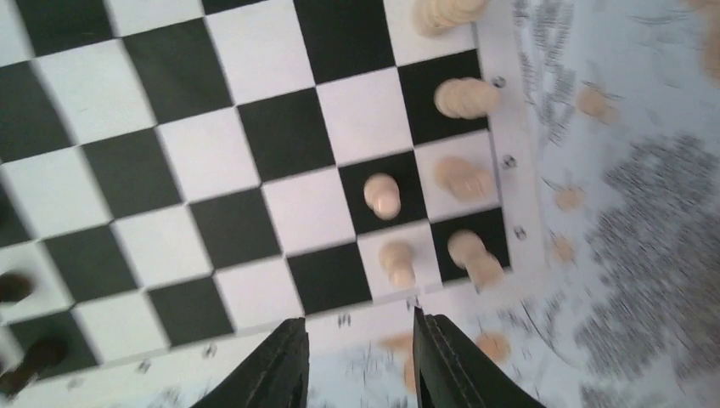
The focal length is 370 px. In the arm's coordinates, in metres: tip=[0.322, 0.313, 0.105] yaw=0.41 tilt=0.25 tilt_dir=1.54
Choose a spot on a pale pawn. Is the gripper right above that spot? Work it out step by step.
Pale pawn: at (381, 191)
Going straight down, the gripper lands at: (352, 236)
Error right in the image ~ 0.013 m
Error up in the image ~ 0.025 m
Image right, in the arm's axes = (cos(yaw), sin(yaw)) = (cos(0.41), sin(0.41)) = (0.917, 0.399)
Image up, in the arm's axes = (-sin(yaw), cos(yaw)) = (-0.399, 0.917)
Move = error right * image right + error up * image up = 0.013 * (0.917, 0.399) + 0.025 * (-0.399, 0.917) = (0.002, 0.028) m
Goal = tip + move = (0.322, 0.313) + (0.002, 0.028) = (0.324, 0.341) m
Distance to move = sqrt(0.002**2 + 0.028**2) = 0.028 m
Lined up (within 0.02 m)? 0.028 >= 0.02, so no
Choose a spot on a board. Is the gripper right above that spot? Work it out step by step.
Board: at (205, 118)
Going straight down, the gripper lands at: (352, 236)
Error right in the image ~ -0.064 m
Error up in the image ~ 0.057 m
Image right, in the arm's axes = (cos(yaw), sin(yaw)) = (cos(0.41), sin(0.41)) = (0.917, 0.399)
Image up, in the arm's axes = (-sin(yaw), cos(yaw)) = (-0.399, 0.917)
Move = error right * image right + error up * image up = -0.064 * (0.917, 0.399) + 0.057 * (-0.399, 0.917) = (-0.081, 0.027) m
Goal = tip + move = (0.322, 0.313) + (-0.081, 0.027) = (0.241, 0.340) m
Distance to move = sqrt((-0.081)**2 + 0.027**2) = 0.085 m
Lined up (within 0.02 m)? 0.085 >= 0.02, so no
